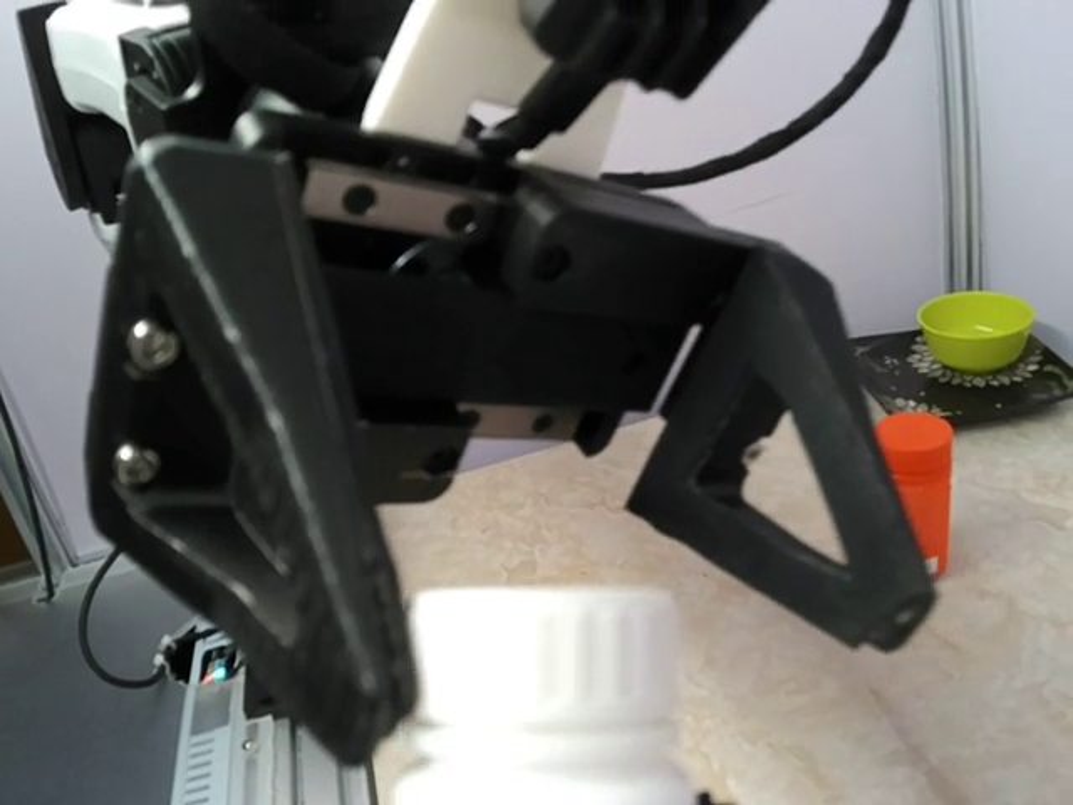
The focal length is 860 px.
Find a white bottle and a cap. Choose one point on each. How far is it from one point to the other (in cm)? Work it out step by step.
White bottle: at (545, 708), depth ≈ 7.4 cm
Cap: at (520, 654), depth ≈ 7.6 cm
Gap across the image ≈ 0.5 cm
Depth gap = 7.6 − 7.4 = 0.2 cm
Total distance = √(gap across the image² + depth gap²) = √(0.5² + 0.2²) = 0.5 cm
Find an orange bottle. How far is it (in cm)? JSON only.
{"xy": [914, 440], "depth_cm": 51.0}
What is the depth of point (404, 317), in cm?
15.5
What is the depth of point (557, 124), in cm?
14.9
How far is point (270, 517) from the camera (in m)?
0.094
